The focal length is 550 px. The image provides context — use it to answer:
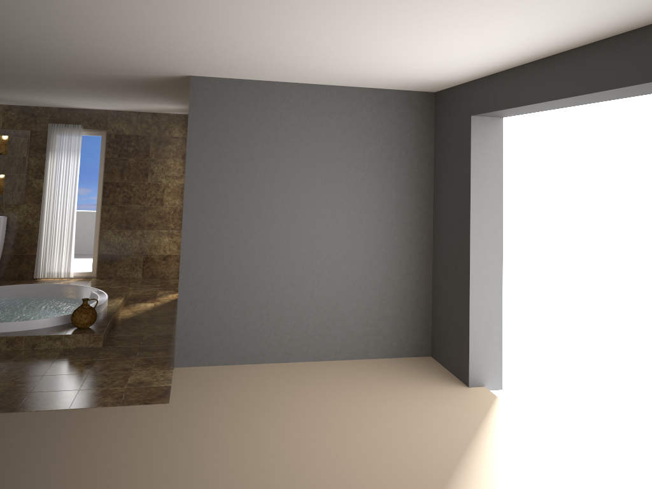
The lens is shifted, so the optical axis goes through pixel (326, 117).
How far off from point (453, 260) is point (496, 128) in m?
1.21

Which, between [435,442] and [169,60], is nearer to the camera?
[435,442]

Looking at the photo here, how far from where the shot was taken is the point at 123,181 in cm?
828

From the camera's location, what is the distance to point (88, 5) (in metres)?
2.81

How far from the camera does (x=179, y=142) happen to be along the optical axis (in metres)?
8.51

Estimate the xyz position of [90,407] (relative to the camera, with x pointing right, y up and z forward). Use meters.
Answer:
(-1.64, -2.02, 3.83)

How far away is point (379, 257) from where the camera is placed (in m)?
5.13

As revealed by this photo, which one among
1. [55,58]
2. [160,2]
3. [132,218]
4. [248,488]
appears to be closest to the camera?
[160,2]

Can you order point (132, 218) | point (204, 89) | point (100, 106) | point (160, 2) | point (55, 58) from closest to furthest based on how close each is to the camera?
1. point (160, 2)
2. point (55, 58)
3. point (204, 89)
4. point (100, 106)
5. point (132, 218)

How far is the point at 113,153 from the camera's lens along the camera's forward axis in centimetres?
828

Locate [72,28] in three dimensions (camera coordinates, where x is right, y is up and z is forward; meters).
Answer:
(-1.52, 0.54, 3.31)

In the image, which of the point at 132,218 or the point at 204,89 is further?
the point at 132,218

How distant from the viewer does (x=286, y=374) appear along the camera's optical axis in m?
4.59

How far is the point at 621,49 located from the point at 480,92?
156 cm

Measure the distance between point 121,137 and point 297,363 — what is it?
4.86 m

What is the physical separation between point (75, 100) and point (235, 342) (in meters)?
4.05

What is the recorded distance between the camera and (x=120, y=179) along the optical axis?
8277 mm

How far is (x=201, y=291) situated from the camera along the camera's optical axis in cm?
475

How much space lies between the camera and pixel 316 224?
502 cm

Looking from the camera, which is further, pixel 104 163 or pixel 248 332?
pixel 104 163

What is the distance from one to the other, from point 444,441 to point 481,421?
45 centimetres

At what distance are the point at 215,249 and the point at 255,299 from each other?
57 cm

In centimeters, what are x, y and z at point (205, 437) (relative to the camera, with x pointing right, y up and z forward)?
(-76, -202, 347)
